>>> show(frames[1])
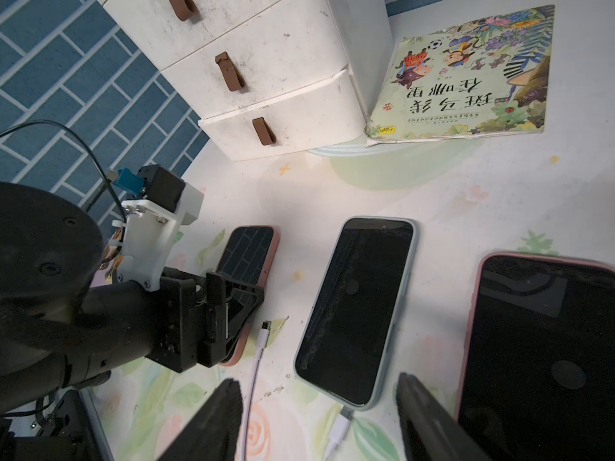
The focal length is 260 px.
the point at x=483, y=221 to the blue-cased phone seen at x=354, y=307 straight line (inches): 5.0
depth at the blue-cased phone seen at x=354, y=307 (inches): 8.6
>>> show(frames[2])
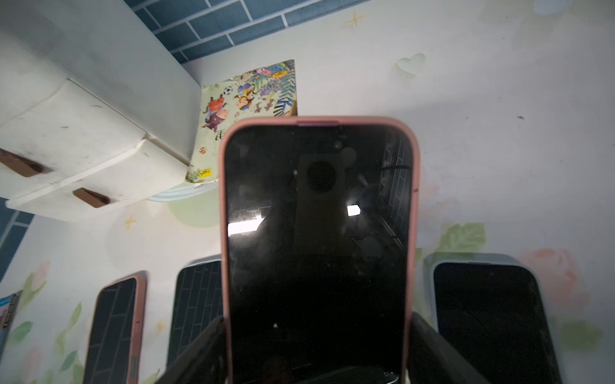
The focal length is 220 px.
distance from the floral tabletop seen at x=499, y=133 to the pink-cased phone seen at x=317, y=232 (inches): 9.8
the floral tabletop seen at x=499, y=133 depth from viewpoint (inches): 8.7
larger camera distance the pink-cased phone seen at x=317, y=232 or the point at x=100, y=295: point at x=100, y=295
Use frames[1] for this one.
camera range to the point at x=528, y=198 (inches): 8.0
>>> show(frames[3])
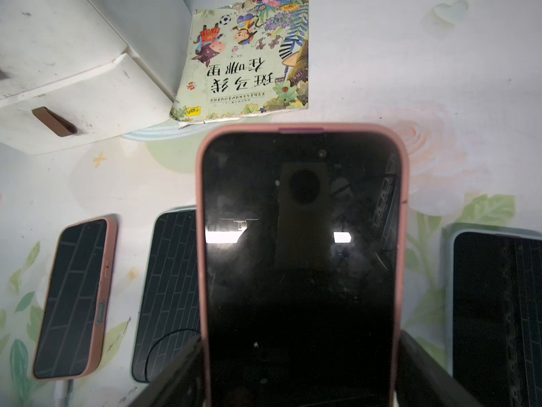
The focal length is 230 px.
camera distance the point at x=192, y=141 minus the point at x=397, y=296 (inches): 9.0
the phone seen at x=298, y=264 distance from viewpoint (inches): 3.0
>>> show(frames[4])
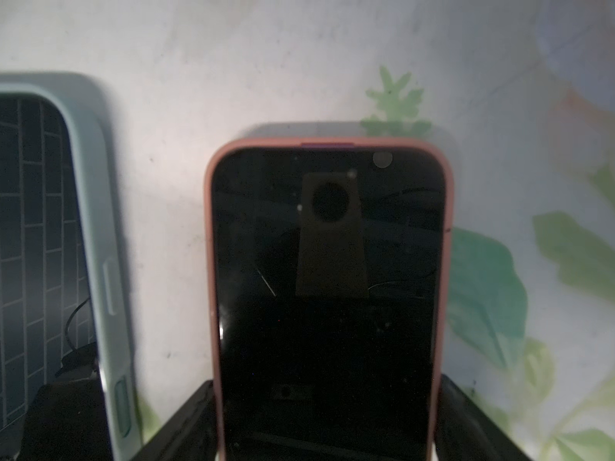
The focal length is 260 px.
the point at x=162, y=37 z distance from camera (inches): 3.3
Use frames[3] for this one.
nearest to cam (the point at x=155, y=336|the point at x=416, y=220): point at x=416, y=220
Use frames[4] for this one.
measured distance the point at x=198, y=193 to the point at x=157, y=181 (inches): 0.6
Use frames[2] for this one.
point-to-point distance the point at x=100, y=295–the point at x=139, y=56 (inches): 11.7
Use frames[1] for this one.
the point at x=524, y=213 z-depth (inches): 7.9
